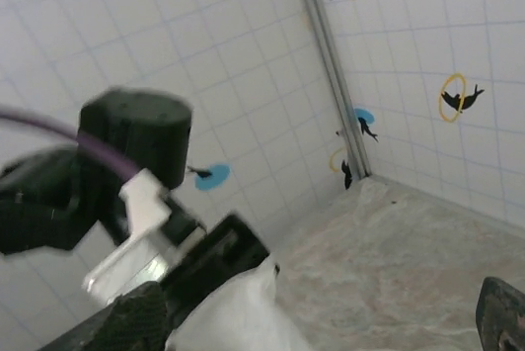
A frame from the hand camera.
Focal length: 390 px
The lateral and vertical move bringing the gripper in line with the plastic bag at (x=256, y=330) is 3 centimeters left and 10 centimeters down.
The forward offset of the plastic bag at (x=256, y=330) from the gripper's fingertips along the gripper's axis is 7 centimeters.
